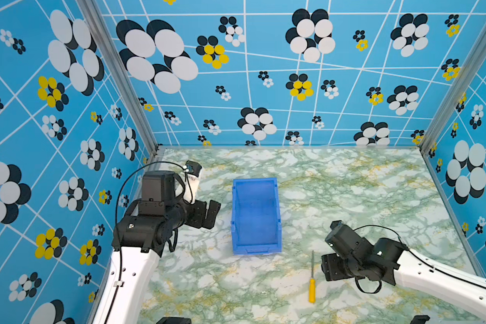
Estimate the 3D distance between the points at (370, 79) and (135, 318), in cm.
99.1
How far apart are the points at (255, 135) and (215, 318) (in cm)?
71.8
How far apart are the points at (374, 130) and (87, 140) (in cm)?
105.6
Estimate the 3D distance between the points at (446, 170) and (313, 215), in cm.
56.9
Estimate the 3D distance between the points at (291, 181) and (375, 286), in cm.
46.6
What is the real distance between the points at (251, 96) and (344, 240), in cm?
67.8
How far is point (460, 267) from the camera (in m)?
0.89
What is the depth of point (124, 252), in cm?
46.0
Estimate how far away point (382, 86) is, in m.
1.04
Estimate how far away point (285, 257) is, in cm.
91.4
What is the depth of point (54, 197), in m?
0.72
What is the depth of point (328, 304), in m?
0.83
